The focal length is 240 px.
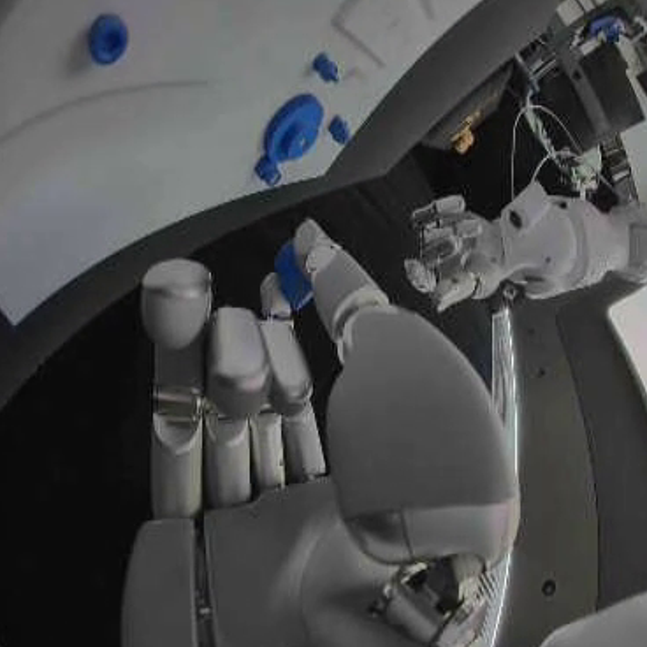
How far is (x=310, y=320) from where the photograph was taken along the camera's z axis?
0.774 meters

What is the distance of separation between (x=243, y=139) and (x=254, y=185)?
68 millimetres

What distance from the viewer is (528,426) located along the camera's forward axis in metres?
1.433

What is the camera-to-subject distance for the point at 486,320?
222.9 cm

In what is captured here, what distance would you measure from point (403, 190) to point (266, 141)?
183.2 cm

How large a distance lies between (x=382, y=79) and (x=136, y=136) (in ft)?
0.807

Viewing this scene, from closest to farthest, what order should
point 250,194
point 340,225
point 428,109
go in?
point 250,194 < point 428,109 < point 340,225

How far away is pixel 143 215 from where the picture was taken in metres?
0.140

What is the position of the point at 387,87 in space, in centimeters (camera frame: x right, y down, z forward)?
(7.7, -23.1, 23.1)

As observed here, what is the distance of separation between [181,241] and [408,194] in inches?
75.87

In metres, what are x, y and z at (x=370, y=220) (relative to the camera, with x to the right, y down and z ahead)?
(0.255, -0.454, 1.251)

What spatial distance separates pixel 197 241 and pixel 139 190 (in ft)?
0.416

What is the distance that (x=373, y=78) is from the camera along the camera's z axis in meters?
0.200

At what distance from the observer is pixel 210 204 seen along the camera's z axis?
200mm

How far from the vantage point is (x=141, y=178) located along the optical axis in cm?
11.5

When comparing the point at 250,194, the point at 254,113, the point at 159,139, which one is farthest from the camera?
the point at 250,194

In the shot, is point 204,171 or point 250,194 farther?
point 250,194

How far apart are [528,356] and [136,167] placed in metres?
2.710

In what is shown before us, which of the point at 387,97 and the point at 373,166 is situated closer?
the point at 387,97

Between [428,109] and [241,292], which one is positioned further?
[241,292]

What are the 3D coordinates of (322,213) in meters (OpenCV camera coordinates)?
(-0.004, -0.390, 1.014)

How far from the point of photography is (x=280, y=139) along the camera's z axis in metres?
0.181

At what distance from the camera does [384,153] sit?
0.490 metres
